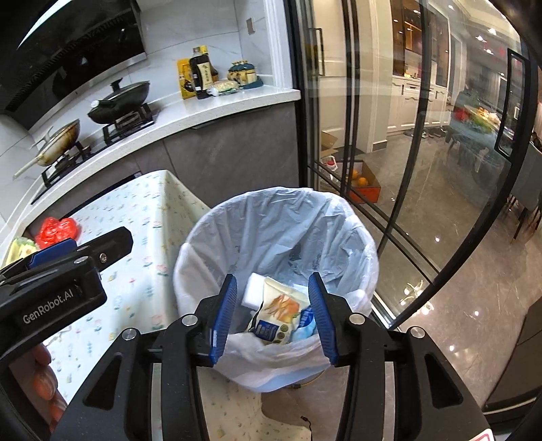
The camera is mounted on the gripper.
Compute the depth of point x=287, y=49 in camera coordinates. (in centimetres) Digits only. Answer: 59.1
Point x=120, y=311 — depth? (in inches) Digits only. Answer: 8.1
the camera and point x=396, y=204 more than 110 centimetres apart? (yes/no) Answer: no
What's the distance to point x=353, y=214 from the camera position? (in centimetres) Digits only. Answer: 27.0
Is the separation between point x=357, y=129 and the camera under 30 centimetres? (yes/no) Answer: no
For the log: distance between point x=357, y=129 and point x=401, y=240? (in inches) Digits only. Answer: 15.4
